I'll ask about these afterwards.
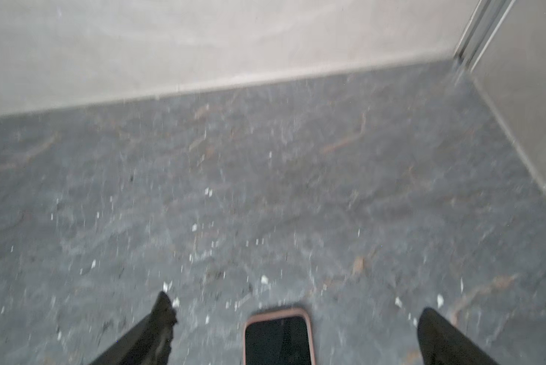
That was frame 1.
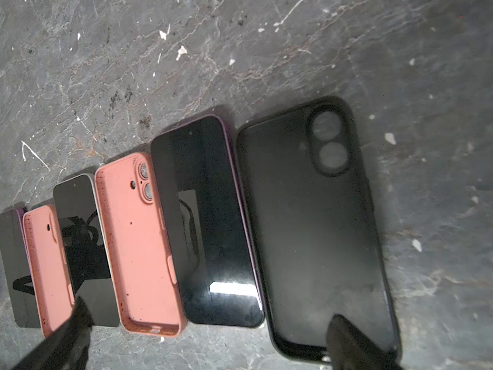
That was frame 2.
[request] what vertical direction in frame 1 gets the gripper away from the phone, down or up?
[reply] up
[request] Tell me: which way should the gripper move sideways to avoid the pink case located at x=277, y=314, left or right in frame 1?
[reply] right
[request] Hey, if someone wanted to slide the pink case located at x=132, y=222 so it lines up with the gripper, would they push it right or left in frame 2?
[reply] right
